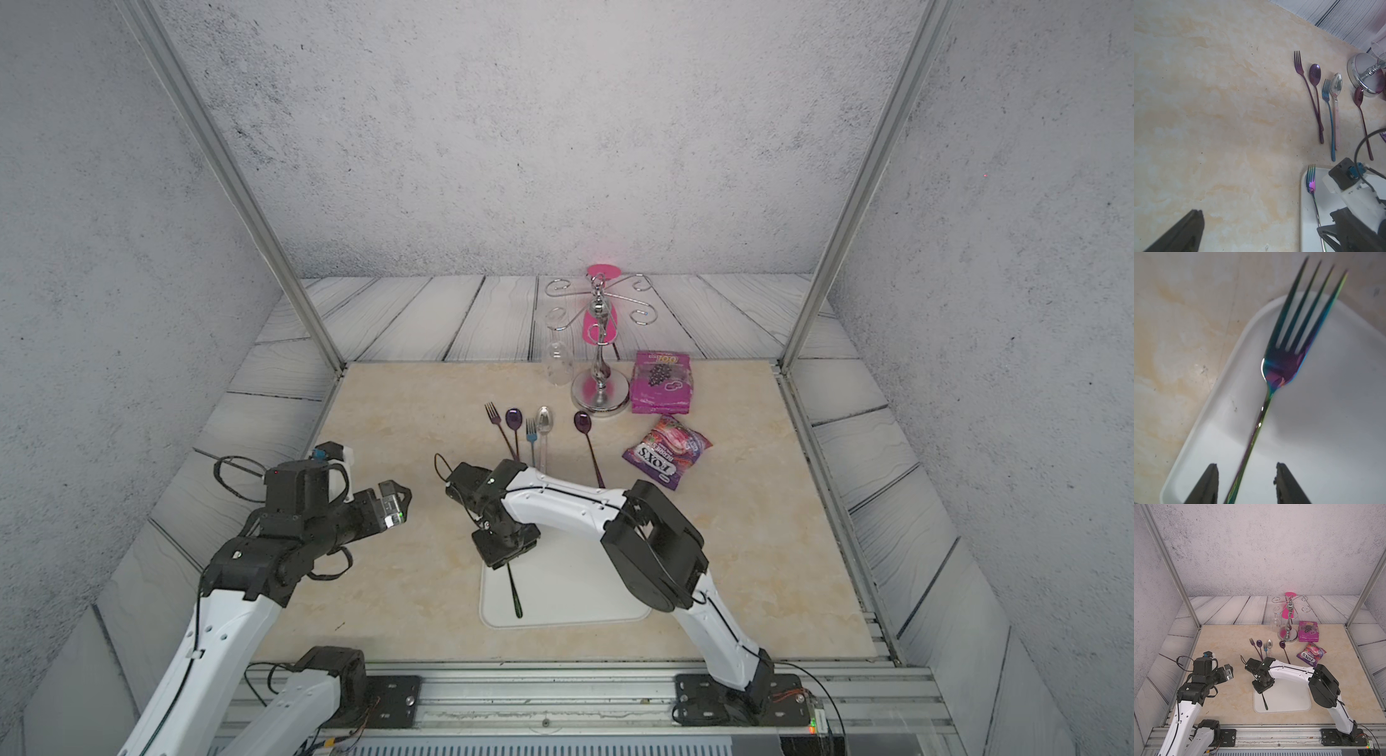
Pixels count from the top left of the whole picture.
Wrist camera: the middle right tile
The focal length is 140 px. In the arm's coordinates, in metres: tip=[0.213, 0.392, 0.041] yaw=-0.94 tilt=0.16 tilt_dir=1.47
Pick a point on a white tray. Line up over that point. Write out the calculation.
White tray: pixel (1355, 405)
Going straight down, the gripper lands at: (1258, 443)
Offset right in the image ≈ 0.062 m
Offset up in the image ≈ 0.037 m
Image right, in the arm's axes = (cos(yaw), sin(yaw)) = (cos(-0.94), sin(-0.94)) = (0.590, -0.808)
Image up, in the arm's axes = (-sin(yaw), cos(yaw)) = (0.808, 0.590)
Move = offset right × image right + offset up × image up = 0.062 × (0.590, -0.808) + 0.037 × (0.808, 0.590) = (0.066, -0.028) m
Goal = tip + move = (0.213, 0.392) + (0.066, -0.028) = (0.279, 0.364) m
Distance to move = √(0.066² + (-0.028)²) = 0.072 m
Already lined up (within 0.02 m)? 0.072 ≥ 0.02, so no
